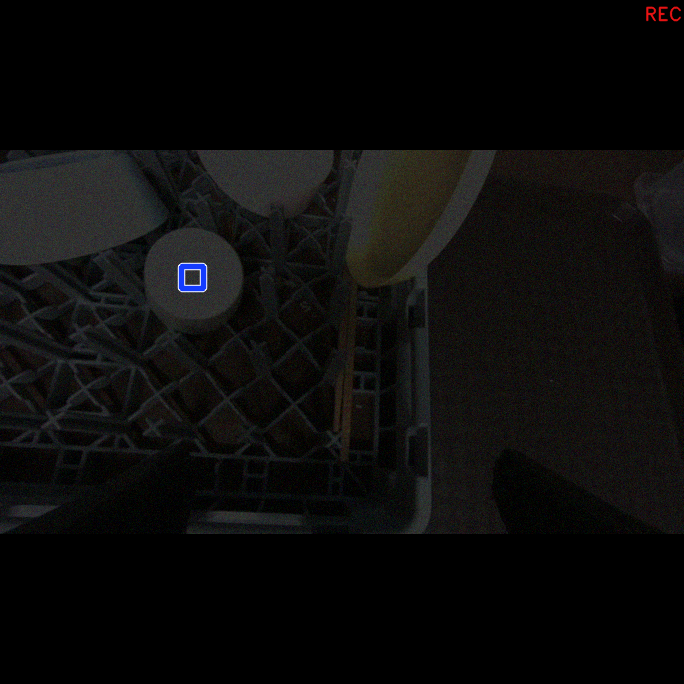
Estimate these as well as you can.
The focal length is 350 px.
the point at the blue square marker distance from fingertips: 16.8 cm
